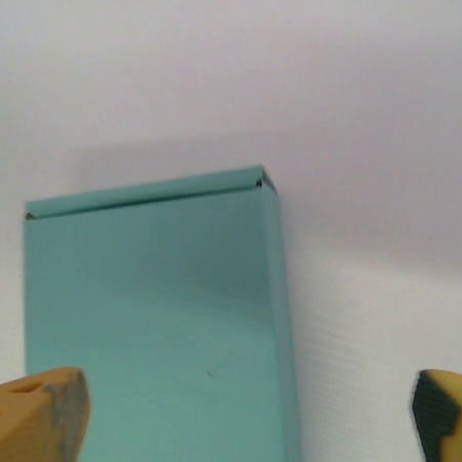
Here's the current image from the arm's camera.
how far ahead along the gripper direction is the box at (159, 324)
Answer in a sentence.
The forward offset of the box at (159, 324) from the gripper's fingertips along the gripper's pointing direction is 5.1 cm.
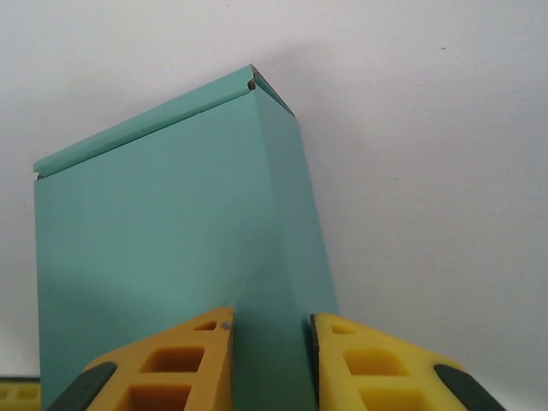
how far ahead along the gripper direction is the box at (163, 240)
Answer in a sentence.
The forward offset of the box at (163, 240) from the gripper's fingertips along the gripper's pointing direction is 2.4 cm.
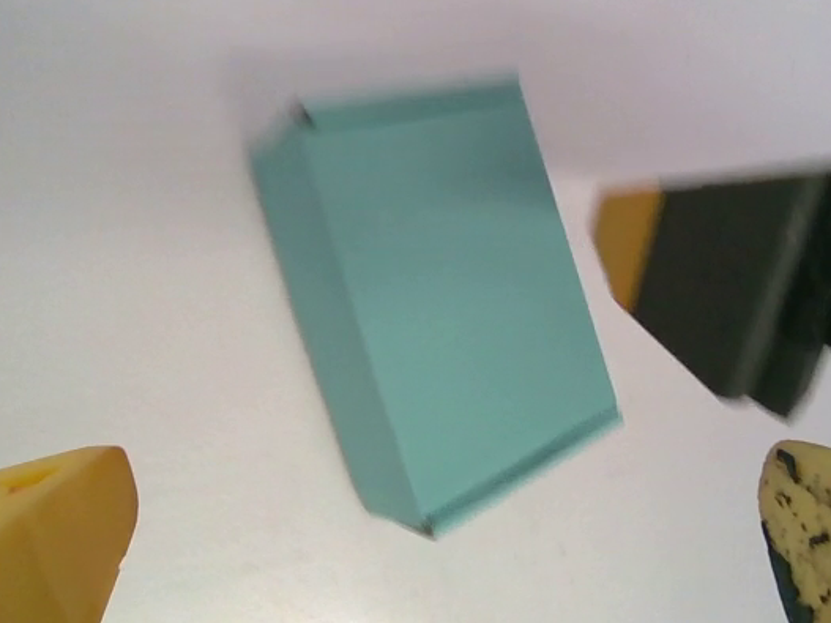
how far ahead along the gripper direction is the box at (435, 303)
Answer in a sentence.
The forward offset of the box at (435, 303) from the gripper's fingertips along the gripper's pointing direction is 11.4 cm.
